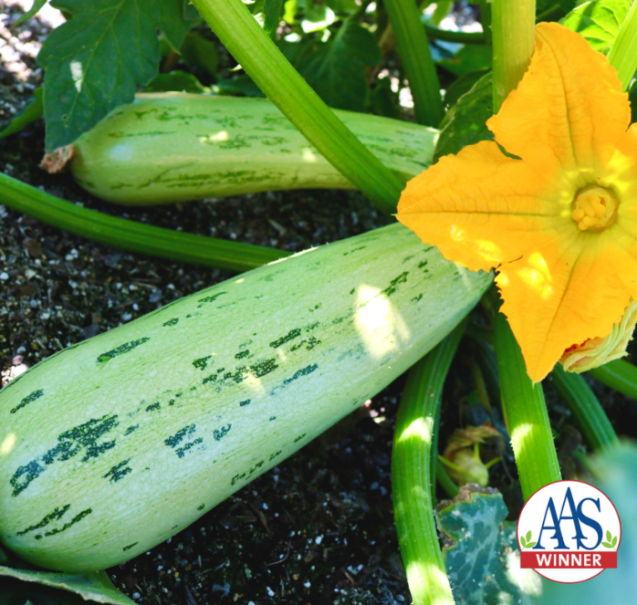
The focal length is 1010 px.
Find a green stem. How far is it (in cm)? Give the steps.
Position in the image: (525, 413)
Endpoints: (499, 313), (541, 486)
Size in pixels = sqrt((541 - 499)^2 + (486 - 313)^2) = 178 px
Actual size ≈ 8.0 cm
Depth = focal length * actual size / size in pixels = 1010 * 8.0 / 178 = 45.4 cm
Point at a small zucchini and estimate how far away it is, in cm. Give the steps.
Position in the image: (224, 150)
Endpoints: (76, 152), (434, 144)
Size in pixels = sqrt((434 - 76)^2 + (152 - 144)^2) = 358 px
Actual size ≈ 18.9 cm
Depth = focal length * actual size / size in pixels = 1010 * 18.9 / 358 = 53.3 cm
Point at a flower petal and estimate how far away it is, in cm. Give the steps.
Position in the image: (483, 206)
Endpoints: (399, 203), (569, 212)
Size in pixels = sqrt((569 - 399)^2 + (212 - 203)^2) = 170 px
Actual size ≈ 6.8 cm
Depth = focal length * actual size / size in pixels = 1010 * 6.8 / 170 = 40.4 cm
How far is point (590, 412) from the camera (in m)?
0.526
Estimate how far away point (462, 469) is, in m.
0.520
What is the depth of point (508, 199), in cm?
41.4
